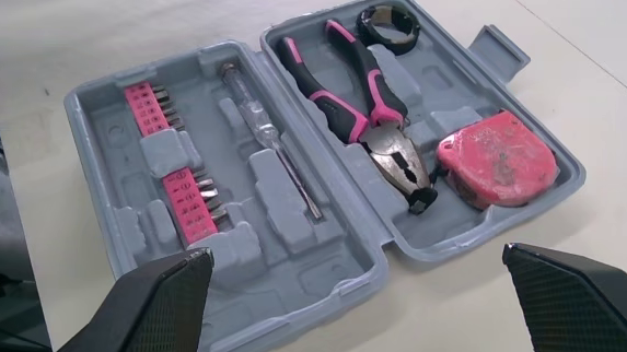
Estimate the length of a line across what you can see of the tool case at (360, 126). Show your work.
Actual size: about 26.4 cm
Opposite edges: (107, 252), (519, 48)
Apparent size = sqrt((519 - 107)^2 + (252 - 48)^2) = 460 px
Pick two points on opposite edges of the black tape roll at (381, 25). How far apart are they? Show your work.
Actual size: about 4.5 cm
Opposite edges: (357, 18), (417, 36)
Apparent size = sqrt((417 - 357)^2 + (36 - 18)^2) = 63 px
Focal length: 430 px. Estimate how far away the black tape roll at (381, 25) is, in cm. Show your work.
Distance = focal length * actual size / apparent size = 430 * 4.5 / 63 = 30.7 cm
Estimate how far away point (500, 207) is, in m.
0.230
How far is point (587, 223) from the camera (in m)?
0.248
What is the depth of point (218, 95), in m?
0.280
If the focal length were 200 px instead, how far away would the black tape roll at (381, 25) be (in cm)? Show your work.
Distance = focal length * actual size / apparent size = 200 * 4.5 / 63 = 14.3 cm
